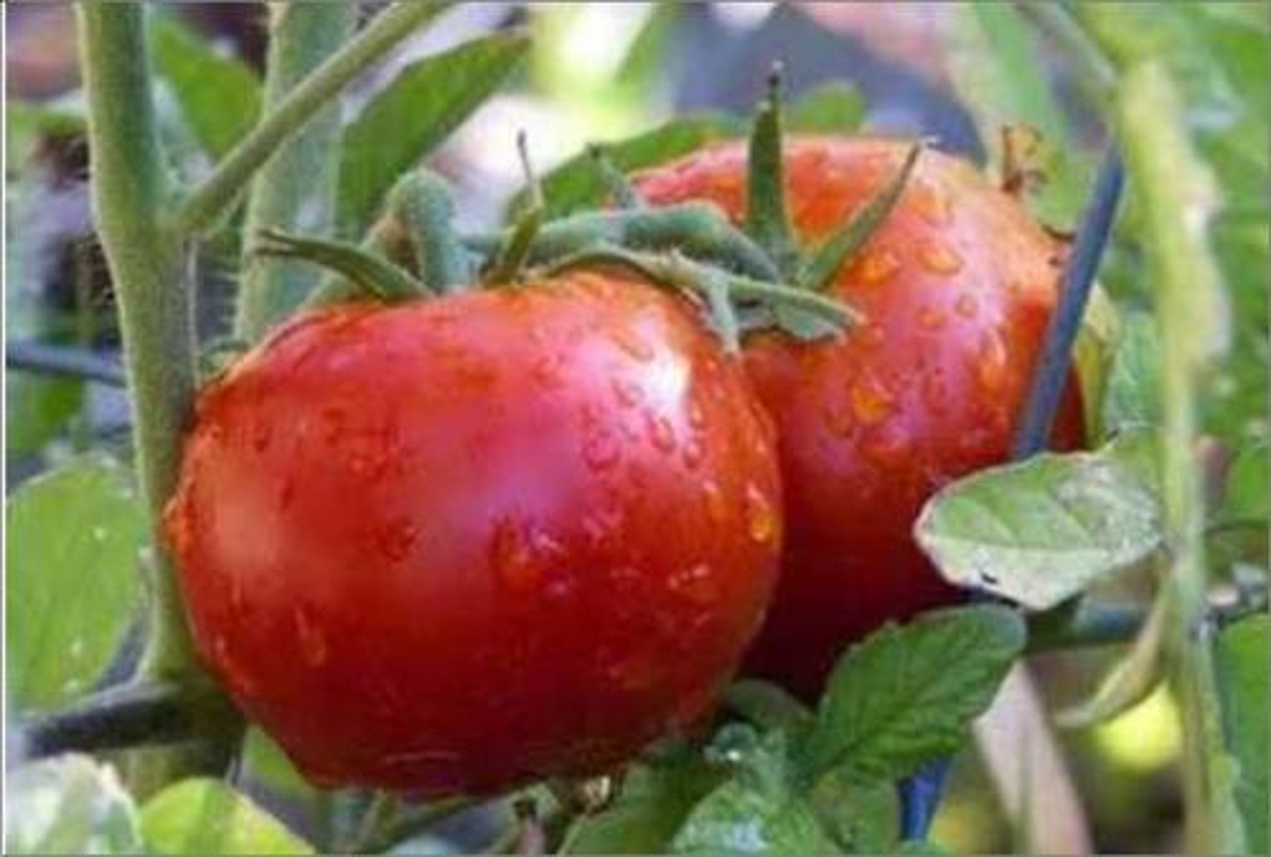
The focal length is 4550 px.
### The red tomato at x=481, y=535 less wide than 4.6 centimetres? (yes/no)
no

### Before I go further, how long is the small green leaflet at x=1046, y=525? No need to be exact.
3 centimetres

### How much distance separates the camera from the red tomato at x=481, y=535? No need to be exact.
59 centimetres

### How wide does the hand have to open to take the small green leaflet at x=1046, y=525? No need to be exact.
2 centimetres

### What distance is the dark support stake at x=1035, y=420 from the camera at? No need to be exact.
64 centimetres

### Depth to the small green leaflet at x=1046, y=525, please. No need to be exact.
57 centimetres

